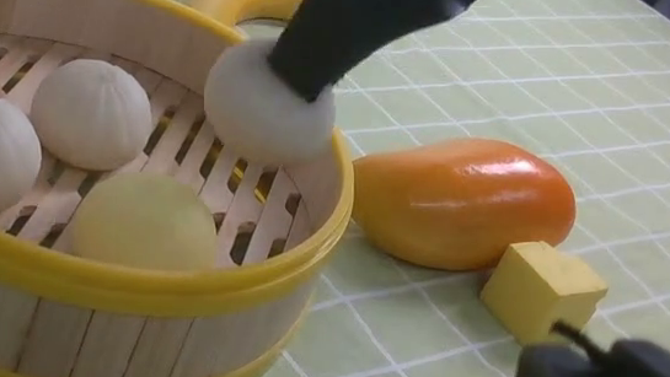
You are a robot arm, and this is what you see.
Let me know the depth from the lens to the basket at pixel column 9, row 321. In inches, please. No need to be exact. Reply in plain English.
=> The z-distance from the camera to the basket at pixel column 9, row 321 is 14 inches.
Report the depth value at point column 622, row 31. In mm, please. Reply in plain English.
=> The z-distance from the camera to point column 622, row 31 is 1019 millimetres.
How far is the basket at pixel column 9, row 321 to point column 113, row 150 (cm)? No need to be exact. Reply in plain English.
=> Taking depth into account, the basket at pixel column 9, row 321 and point column 113, row 150 are 11 centimetres apart.
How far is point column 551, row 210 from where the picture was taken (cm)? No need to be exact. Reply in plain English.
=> Measured from the camera, point column 551, row 210 is 57 centimetres away.
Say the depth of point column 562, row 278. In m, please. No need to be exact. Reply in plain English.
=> Point column 562, row 278 is at a depth of 0.54 metres.
